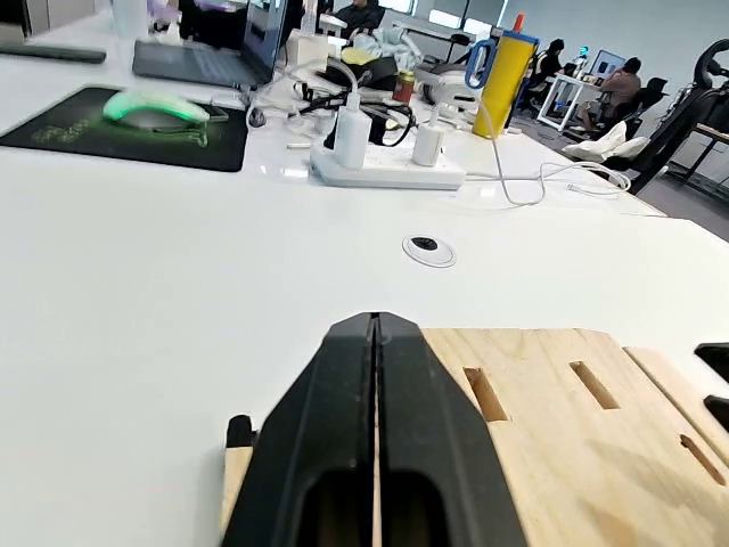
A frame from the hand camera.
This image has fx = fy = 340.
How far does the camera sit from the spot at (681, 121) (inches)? That's 49.6 in.
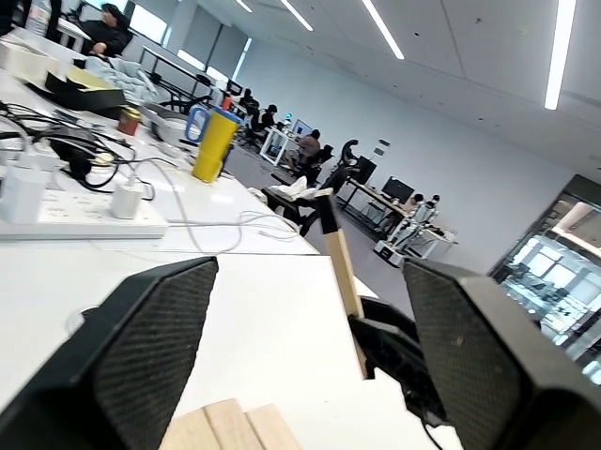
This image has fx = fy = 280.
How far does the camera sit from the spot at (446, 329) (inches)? That's 2.8 in.
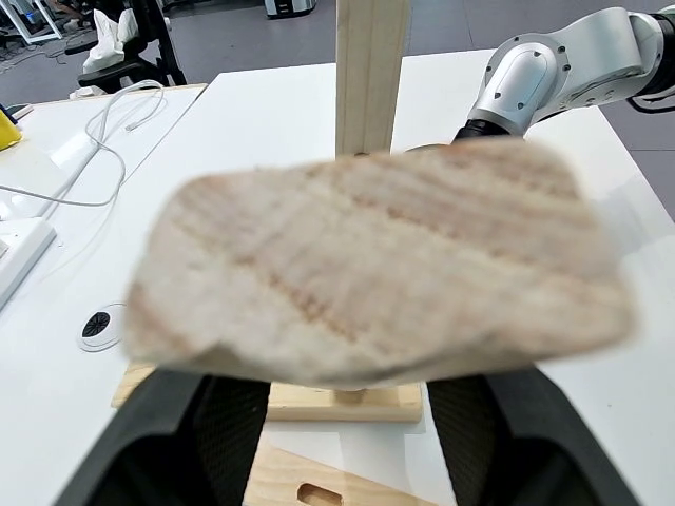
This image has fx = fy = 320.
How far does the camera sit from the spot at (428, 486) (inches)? That's 8.1 in.
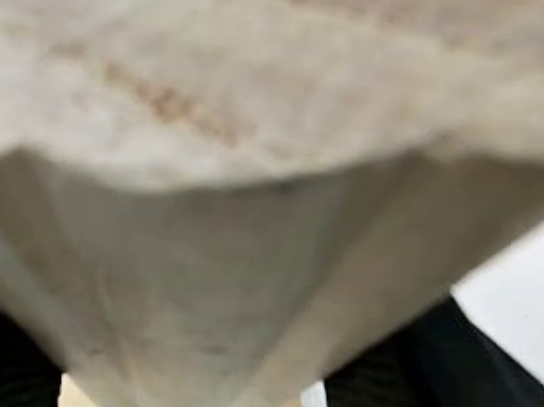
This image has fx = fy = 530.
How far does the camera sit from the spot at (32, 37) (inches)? That's 1.6 in.
